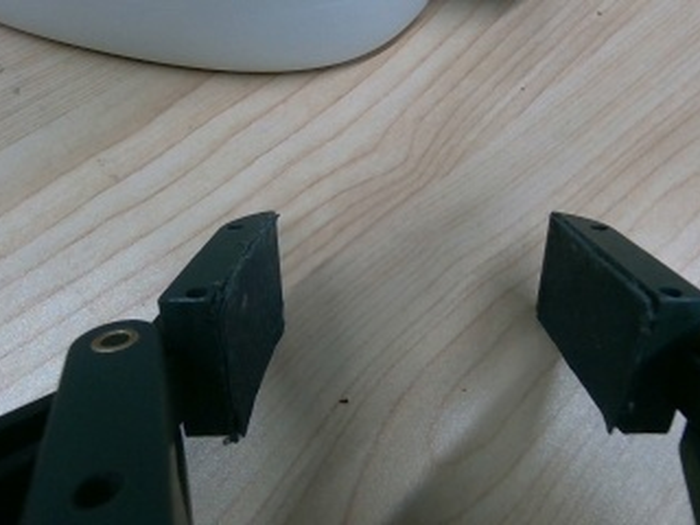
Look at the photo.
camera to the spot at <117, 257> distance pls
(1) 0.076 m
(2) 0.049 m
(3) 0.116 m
(3) 0.116 m
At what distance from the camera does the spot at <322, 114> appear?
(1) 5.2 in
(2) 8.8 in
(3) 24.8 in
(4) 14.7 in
(1) 5.2 in
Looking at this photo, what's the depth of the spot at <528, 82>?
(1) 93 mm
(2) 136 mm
(2) 136 mm
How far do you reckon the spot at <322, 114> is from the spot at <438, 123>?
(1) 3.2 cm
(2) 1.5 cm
(1) 3.2 cm
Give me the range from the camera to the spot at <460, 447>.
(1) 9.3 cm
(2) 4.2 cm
(1) 9.3 cm
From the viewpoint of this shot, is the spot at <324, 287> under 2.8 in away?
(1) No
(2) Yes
(1) No
